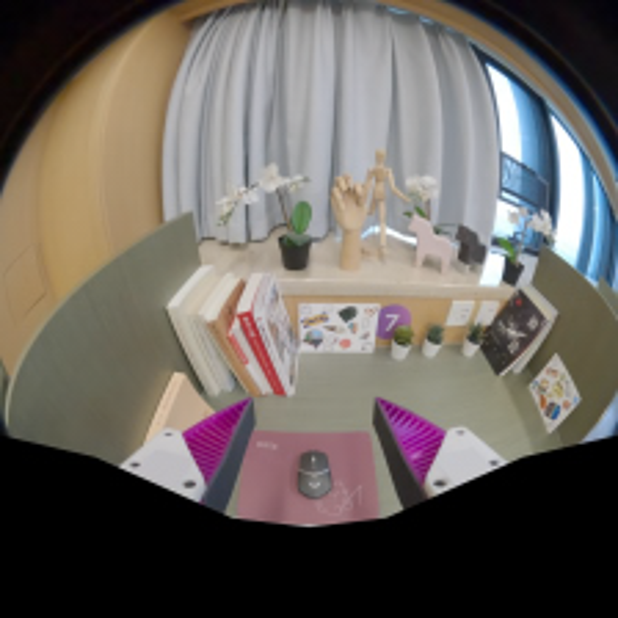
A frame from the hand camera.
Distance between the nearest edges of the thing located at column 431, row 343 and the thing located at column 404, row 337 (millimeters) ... 47
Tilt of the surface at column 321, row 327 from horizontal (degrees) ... 81
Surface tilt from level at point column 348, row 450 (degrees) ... 1
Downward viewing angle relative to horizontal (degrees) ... 34
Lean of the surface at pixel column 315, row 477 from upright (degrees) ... 84
